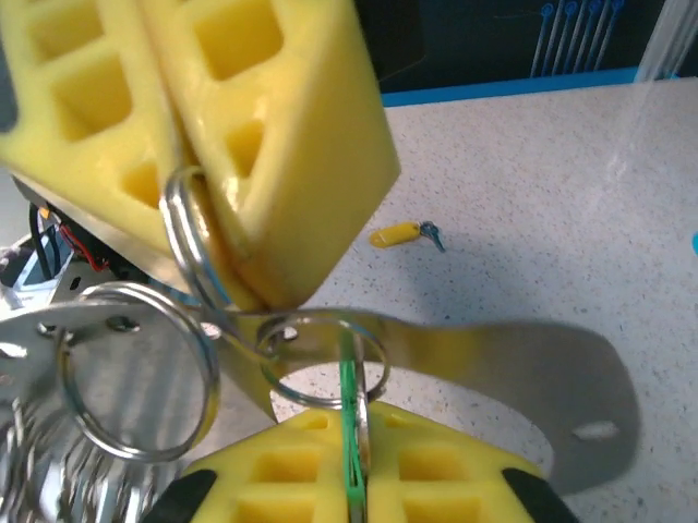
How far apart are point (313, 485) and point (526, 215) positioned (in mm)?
403

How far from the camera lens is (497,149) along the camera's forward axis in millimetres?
507

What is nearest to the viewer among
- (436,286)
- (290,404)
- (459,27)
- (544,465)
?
(544,465)

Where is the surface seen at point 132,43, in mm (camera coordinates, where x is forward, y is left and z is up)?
(54, 28, 29)

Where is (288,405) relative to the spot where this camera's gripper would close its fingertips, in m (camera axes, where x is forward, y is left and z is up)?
(0.184, 0.042, -0.057)

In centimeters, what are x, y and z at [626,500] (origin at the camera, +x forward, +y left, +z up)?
(23.0, -15.0, -12.8)

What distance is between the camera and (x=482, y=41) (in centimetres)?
63.7

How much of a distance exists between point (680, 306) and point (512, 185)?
0.19 metres

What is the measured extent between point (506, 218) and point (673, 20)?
51.5cm

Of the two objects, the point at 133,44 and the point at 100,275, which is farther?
the point at 100,275

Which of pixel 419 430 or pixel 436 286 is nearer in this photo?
pixel 419 430

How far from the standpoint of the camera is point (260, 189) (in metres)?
0.05

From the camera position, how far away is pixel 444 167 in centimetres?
48.3

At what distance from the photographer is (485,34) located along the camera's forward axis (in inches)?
24.79

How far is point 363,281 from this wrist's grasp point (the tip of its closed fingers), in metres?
0.27

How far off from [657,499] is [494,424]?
0.09 metres

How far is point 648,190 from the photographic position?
0.43 m

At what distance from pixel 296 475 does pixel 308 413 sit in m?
0.01

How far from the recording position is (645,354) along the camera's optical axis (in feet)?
0.97

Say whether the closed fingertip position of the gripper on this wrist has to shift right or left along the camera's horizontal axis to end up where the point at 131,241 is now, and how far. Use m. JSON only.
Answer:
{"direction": "left", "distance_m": 0.029}

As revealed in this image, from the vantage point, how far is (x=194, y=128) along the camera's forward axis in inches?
1.94

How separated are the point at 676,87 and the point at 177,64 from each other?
2.589 ft

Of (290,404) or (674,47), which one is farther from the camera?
(674,47)

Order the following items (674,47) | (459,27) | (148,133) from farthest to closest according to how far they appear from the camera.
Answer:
(674,47) → (459,27) → (148,133)

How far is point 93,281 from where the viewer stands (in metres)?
0.36

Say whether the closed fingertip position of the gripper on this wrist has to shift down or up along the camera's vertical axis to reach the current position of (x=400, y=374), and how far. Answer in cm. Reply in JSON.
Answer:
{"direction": "down", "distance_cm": 4.0}

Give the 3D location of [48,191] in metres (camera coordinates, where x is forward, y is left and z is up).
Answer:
(0.054, 0.039, 0.010)
